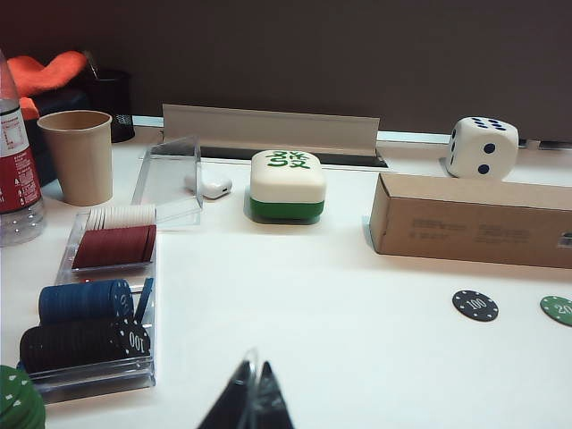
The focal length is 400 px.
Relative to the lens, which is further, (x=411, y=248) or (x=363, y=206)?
(x=363, y=206)

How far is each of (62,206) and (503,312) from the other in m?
0.473

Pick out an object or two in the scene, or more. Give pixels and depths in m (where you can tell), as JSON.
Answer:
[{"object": "box", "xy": [474, 221], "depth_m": 0.406}, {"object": "large white die", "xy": [483, 147], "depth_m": 0.590}, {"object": "paper cup", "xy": [79, 155], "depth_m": 0.437}, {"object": "black chip", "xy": [474, 305], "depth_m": 0.362}, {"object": "bottle", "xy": [15, 174], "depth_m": 0.369}, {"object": "green chip", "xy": [559, 309]}]

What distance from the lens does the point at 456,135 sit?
62.5 cm

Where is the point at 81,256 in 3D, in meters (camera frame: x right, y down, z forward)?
(-0.178, 0.034, 0.343)

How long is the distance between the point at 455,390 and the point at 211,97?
1.924ft

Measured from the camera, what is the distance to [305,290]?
0.365 meters

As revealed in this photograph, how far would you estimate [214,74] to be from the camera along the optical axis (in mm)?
680

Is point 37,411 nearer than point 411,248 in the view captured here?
Yes

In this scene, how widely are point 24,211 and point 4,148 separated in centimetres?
6.3

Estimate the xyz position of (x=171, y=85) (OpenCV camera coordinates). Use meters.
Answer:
(-0.206, -0.220, 0.686)

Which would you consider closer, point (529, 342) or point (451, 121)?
point (529, 342)

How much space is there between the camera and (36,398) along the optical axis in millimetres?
217

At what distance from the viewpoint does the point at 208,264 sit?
389 mm

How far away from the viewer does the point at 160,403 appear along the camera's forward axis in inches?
10.16

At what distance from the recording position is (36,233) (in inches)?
15.96

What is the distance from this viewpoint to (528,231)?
1.343ft
